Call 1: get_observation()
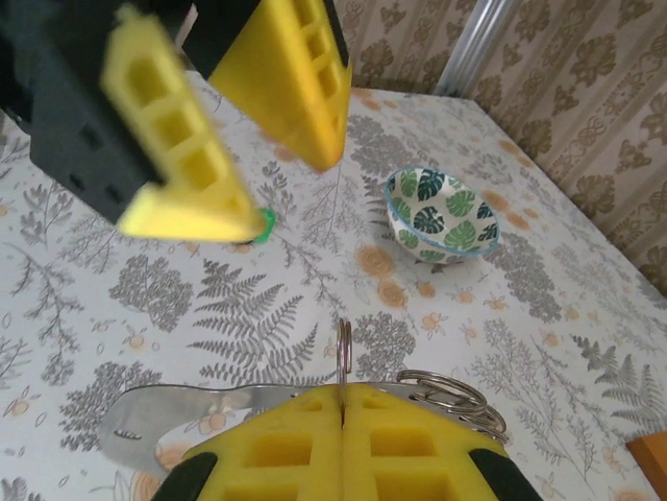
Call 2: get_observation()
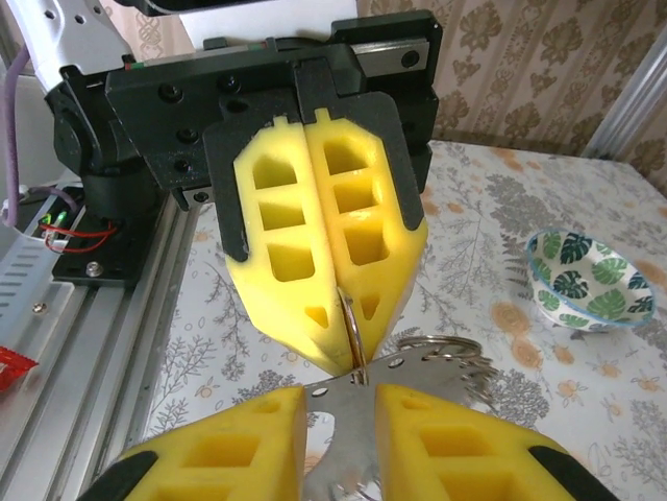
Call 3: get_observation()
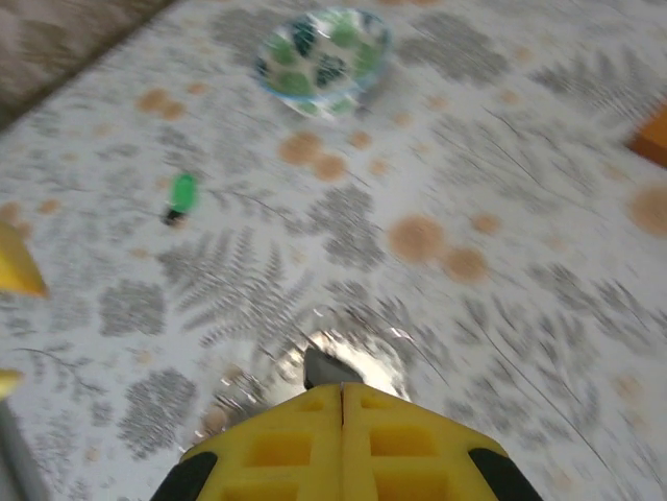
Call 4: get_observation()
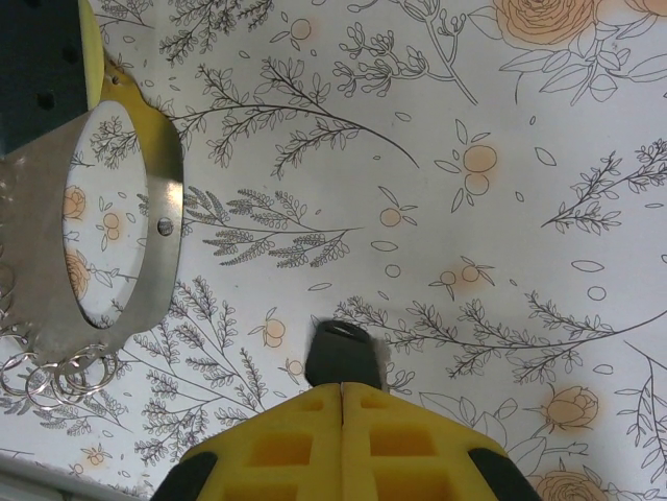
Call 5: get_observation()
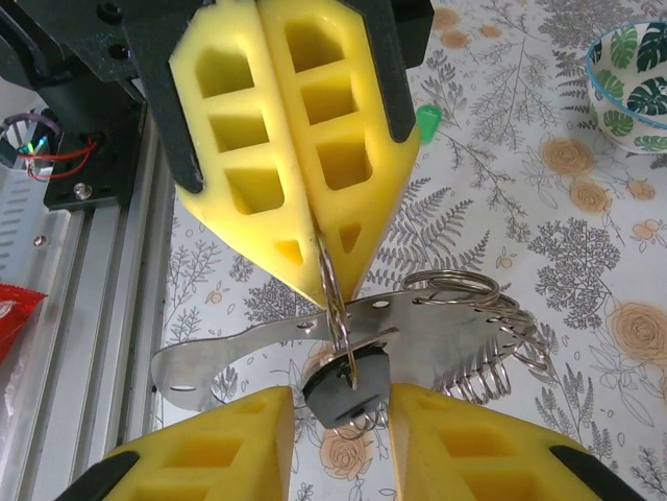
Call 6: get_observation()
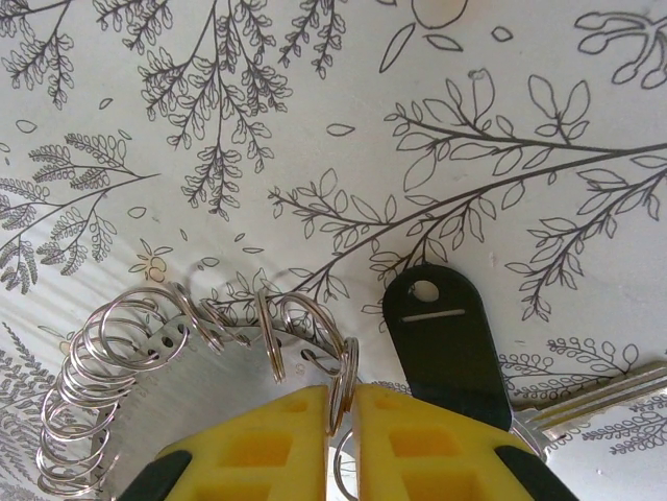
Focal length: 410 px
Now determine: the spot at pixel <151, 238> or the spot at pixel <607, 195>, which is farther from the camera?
The spot at pixel <151, 238>
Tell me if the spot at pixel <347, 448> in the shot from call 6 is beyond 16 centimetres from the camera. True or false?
False
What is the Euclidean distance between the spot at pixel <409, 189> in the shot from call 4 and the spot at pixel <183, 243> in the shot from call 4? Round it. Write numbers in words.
Eleven centimetres
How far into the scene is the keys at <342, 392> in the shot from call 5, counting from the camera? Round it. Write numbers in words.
Ten centimetres
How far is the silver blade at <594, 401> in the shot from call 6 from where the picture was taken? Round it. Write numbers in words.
Nine centimetres
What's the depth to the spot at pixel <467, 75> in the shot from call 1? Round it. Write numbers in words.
Seventy-nine centimetres
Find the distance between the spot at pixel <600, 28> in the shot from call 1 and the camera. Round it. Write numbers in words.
Fifty-seven centimetres
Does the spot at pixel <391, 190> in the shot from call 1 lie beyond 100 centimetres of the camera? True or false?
False
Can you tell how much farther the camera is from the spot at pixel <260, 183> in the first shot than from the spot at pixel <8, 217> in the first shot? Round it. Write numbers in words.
Eleven centimetres
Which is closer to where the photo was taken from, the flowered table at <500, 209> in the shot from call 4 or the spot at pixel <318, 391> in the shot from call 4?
The spot at pixel <318, 391> in the shot from call 4
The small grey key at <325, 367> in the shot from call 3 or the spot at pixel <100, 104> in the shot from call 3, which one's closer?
The small grey key at <325, 367> in the shot from call 3
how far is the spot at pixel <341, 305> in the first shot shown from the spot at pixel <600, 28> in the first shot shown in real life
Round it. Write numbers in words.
Fifty-six centimetres
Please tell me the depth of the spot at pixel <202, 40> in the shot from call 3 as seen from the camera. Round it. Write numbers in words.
Fifty-one centimetres
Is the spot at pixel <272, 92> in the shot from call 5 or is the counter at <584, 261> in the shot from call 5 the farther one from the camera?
The counter at <584, 261> in the shot from call 5
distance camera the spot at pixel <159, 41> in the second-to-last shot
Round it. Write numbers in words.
Eight centimetres
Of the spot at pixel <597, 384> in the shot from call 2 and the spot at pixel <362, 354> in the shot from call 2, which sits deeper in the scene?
The spot at pixel <597, 384> in the shot from call 2
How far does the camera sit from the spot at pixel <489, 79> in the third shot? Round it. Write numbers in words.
Thirty-seven centimetres
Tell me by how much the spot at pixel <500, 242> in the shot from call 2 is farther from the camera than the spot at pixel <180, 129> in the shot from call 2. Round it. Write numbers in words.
Thirty-seven centimetres
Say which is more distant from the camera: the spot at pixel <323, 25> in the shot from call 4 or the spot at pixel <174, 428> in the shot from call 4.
The spot at pixel <174, 428> in the shot from call 4
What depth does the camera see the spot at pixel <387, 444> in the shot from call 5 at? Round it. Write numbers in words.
Twenty-three centimetres
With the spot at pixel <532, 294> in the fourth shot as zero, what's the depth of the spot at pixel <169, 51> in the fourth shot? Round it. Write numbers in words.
Three centimetres
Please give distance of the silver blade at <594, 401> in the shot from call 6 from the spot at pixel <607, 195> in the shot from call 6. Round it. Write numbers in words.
Five centimetres
